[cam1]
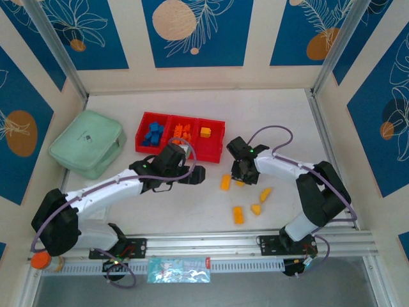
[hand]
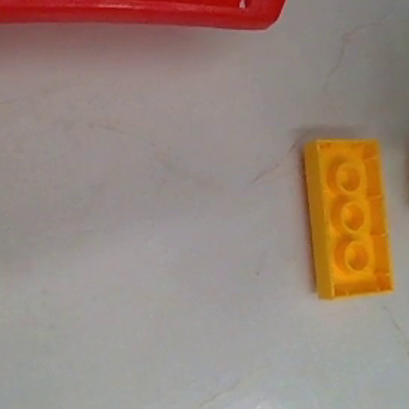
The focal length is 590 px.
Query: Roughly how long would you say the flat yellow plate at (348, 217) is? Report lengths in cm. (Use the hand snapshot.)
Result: Approximately 6.4 cm.
